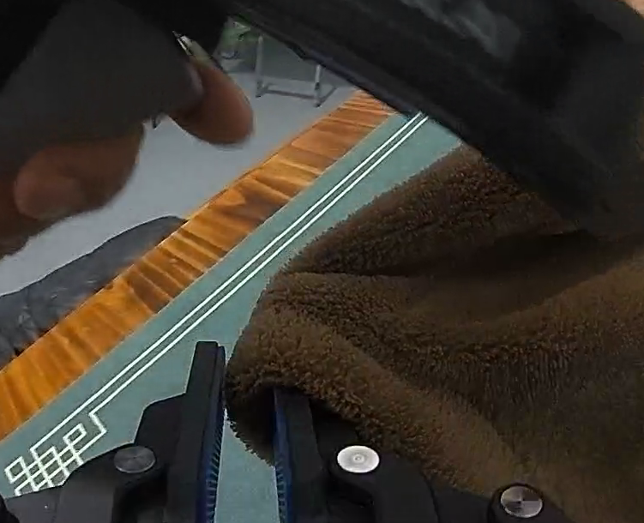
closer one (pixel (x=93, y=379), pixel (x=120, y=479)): pixel (x=120, y=479)
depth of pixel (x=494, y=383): 11 cm
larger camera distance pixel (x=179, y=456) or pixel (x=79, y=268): pixel (x=79, y=268)
